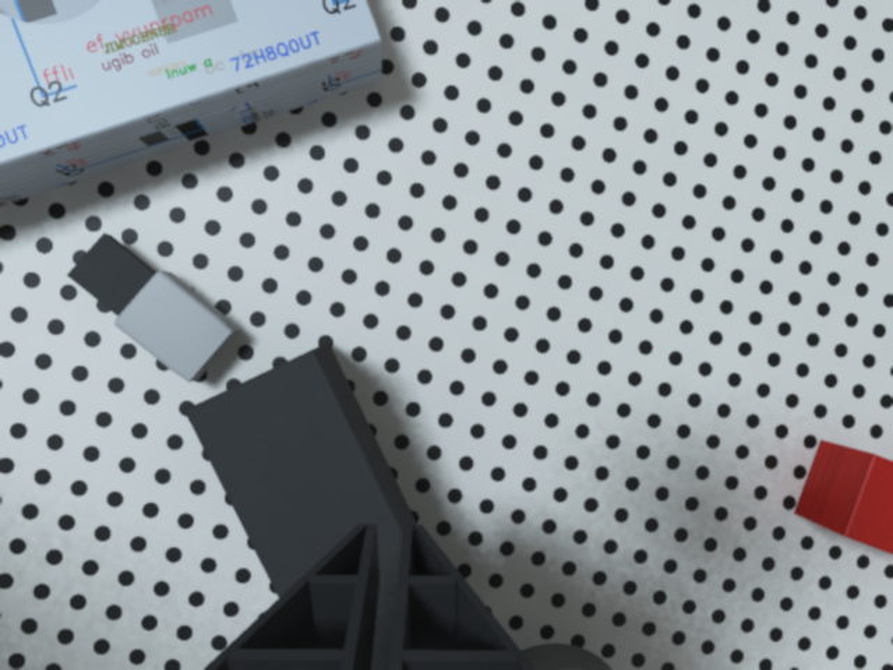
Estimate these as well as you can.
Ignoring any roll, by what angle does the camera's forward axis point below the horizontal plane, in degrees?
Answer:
84°
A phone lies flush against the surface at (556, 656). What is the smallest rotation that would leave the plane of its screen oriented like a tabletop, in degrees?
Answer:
90°
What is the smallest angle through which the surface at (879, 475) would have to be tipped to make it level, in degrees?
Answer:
0°
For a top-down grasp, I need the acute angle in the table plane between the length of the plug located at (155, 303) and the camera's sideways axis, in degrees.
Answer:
40°
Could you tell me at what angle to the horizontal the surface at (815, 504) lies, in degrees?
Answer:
90°
